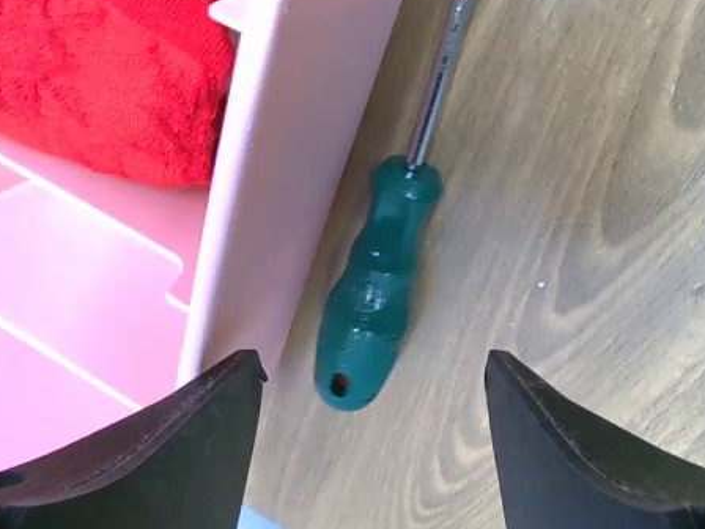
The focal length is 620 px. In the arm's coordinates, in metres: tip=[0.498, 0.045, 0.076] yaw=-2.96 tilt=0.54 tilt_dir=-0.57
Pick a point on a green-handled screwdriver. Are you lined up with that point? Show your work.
Green-handled screwdriver: at (375, 287)
Going straight down, the gripper lands at: (444, 267)
Gap right in the picture ≈ -0.013 m
Gap up in the picture ≈ 0.001 m
Picture right, in the arm's axes = (cos(yaw), sin(yaw)) = (cos(-2.96), sin(-2.96)) = (-0.984, -0.181)
Picture up, in the arm's axes = (-sin(yaw), cos(yaw)) = (0.181, -0.984)
Move = gap right * picture right + gap up * picture up = -0.013 * (-0.984, -0.181) + 0.001 * (0.181, -0.984) = (0.013, 0.001) m
Goal = tip + move = (0.498, 0.045) + (0.013, 0.001) = (0.511, 0.046) m
Distance to move = sqrt(0.013^2 + 0.001^2) = 0.013 m
Lined up (within 0.02 m)? 0.013 < 0.02, so yes
